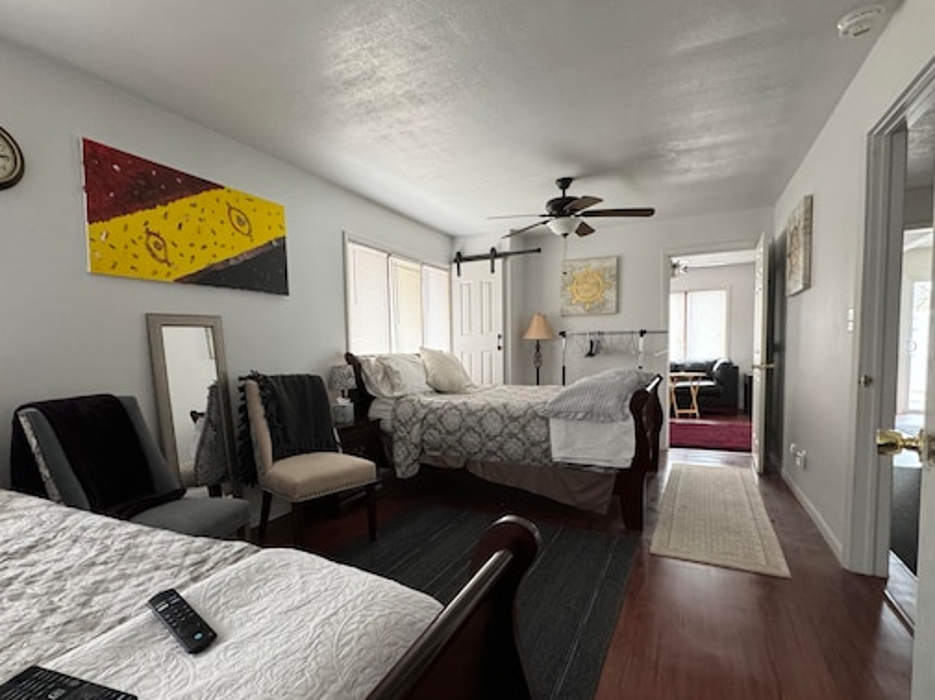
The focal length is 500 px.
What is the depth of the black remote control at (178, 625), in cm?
79.0
